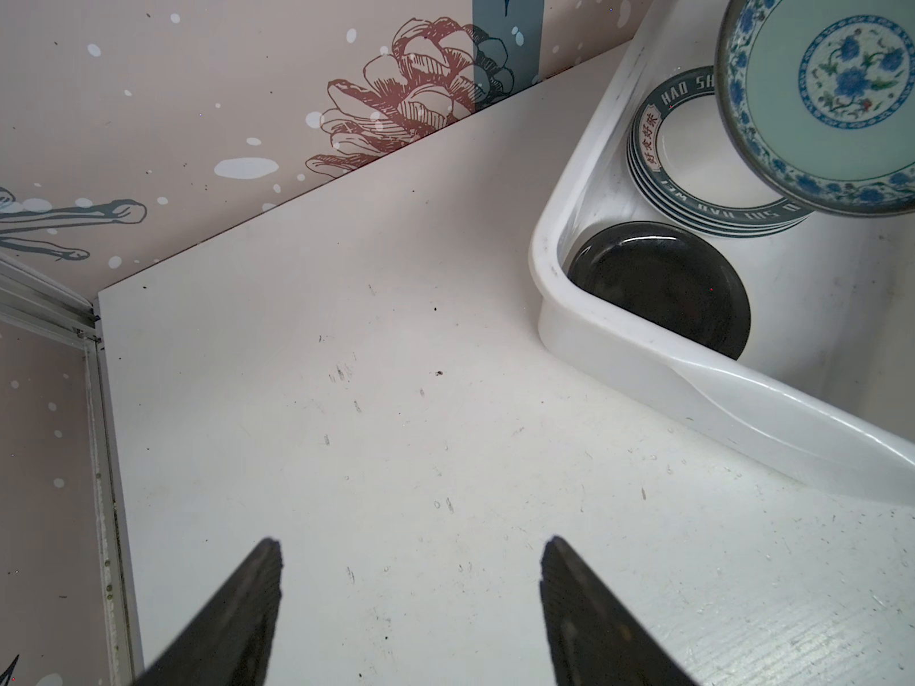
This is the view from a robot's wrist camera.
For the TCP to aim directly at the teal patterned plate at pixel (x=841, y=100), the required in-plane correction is 28.6 cm right and 10.2 cm up.
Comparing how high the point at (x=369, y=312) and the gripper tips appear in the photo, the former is higher.
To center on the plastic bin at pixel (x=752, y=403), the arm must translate right.
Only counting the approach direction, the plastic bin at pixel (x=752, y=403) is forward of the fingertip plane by 10.5 cm.
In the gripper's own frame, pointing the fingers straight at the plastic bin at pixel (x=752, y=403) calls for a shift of 18.6 cm right and 3.6 cm down.
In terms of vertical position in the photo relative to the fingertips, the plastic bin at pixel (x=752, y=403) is further up.
